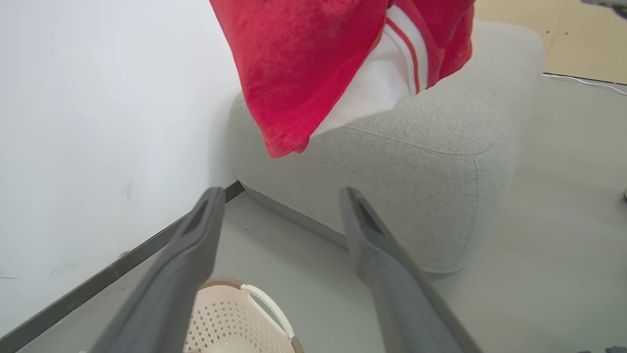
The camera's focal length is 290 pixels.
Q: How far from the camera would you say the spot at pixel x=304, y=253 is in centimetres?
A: approximately 68.6 cm
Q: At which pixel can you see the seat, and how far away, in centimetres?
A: x=430, y=144, 43.1 cm
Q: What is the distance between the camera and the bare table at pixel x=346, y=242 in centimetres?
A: I don't see any bare table in this image.
